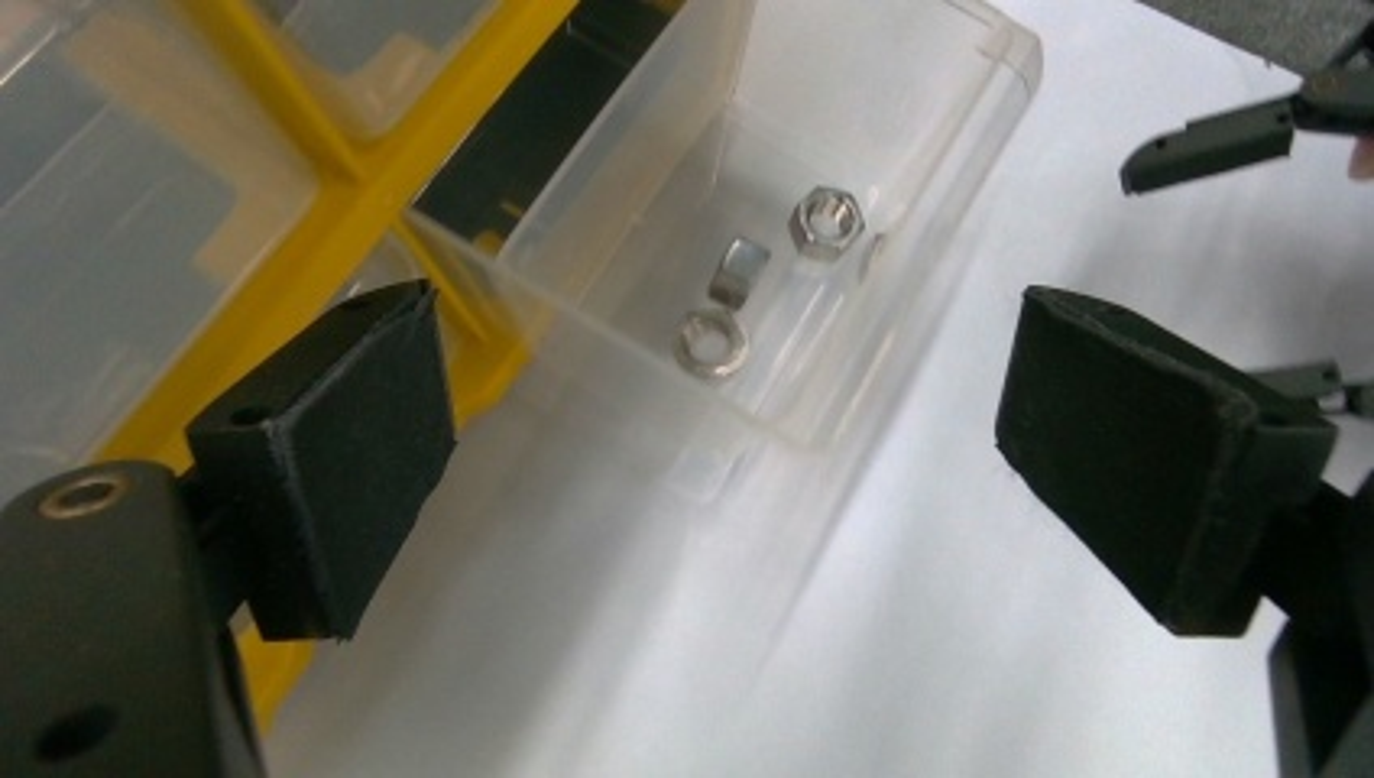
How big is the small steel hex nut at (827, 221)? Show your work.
True size ≈ 2.3 cm
Endpoints: (827, 189), (827, 257)
Size in the image = 257 - 189 = 68 px
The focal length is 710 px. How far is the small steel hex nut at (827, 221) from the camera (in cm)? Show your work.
Depth = focal length × true size / size in the image = 710 × 2.3 / 68 = 24.0 cm
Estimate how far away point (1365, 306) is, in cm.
26.7
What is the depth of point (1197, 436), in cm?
7.0
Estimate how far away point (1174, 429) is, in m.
0.072
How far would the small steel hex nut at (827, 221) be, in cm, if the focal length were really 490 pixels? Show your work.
Depth = focal length × true size / size in the image = 490 × 2.3 / 68 = 16.6 cm
